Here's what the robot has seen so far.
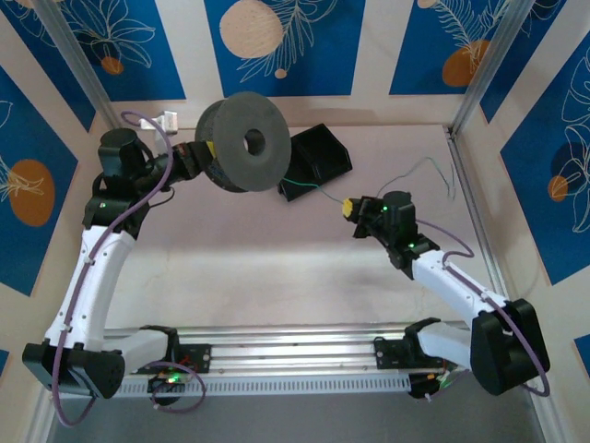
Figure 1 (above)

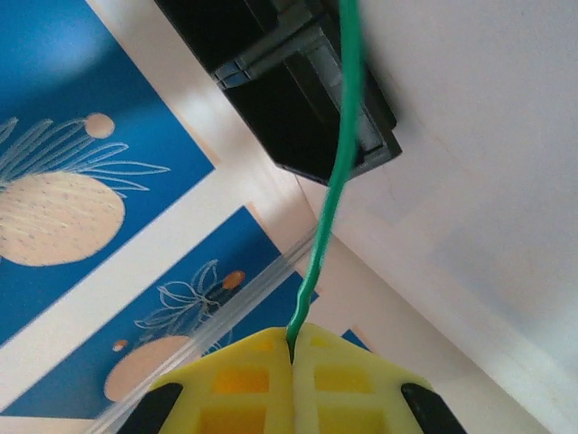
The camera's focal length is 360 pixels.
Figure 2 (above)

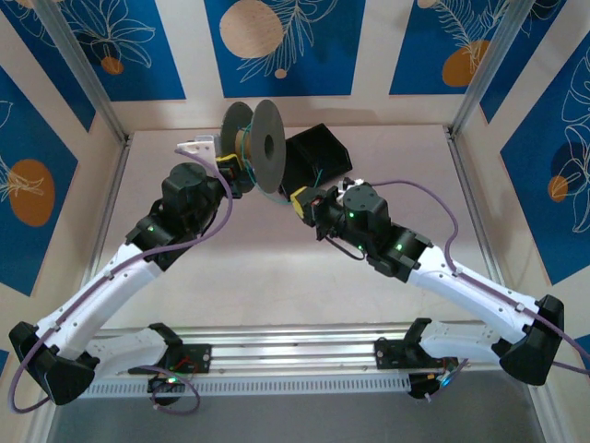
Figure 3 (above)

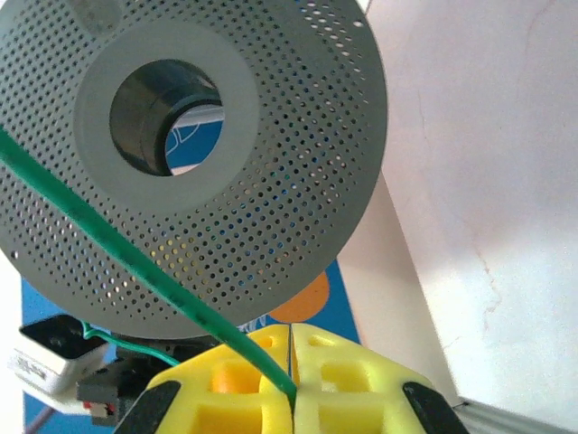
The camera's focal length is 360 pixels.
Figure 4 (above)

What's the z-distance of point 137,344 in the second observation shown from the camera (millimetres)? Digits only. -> 797
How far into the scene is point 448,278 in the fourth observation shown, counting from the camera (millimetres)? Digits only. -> 581
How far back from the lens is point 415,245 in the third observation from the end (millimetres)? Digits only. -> 479
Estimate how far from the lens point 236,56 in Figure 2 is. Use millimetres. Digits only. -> 266
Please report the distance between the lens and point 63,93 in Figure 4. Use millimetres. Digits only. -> 164
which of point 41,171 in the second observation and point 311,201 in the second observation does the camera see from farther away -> point 311,201 in the second observation
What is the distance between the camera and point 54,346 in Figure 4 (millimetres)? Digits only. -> 206
